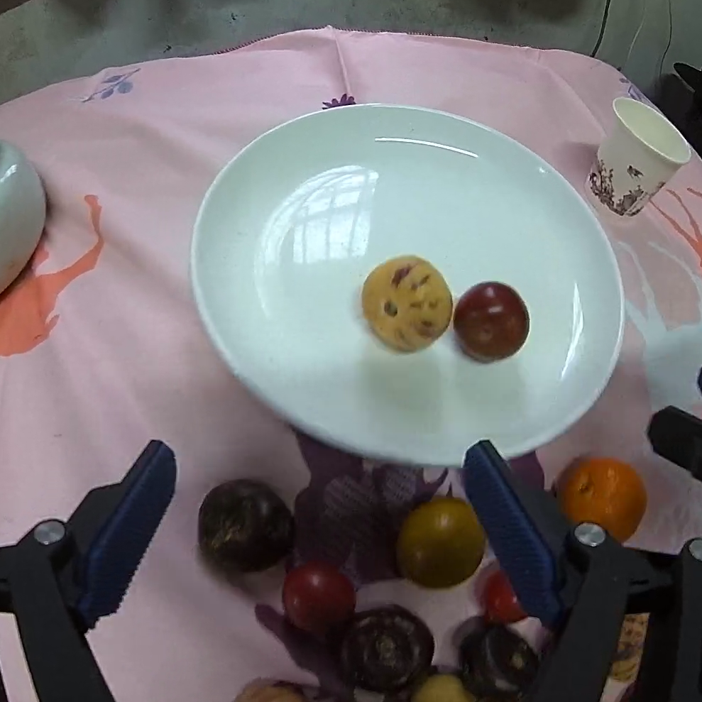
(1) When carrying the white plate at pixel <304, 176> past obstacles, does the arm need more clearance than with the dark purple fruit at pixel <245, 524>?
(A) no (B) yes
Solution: B
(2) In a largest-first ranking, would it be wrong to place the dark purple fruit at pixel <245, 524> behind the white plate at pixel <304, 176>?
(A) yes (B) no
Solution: B
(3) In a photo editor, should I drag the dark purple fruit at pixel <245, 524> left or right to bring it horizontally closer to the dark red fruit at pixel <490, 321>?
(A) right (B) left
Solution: A
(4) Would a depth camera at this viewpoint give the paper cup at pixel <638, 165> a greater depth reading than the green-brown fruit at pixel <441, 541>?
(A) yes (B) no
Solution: A
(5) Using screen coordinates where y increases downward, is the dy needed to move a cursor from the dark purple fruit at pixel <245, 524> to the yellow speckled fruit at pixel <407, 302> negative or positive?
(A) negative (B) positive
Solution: A
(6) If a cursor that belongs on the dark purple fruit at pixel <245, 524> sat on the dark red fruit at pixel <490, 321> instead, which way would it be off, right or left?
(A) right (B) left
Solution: A
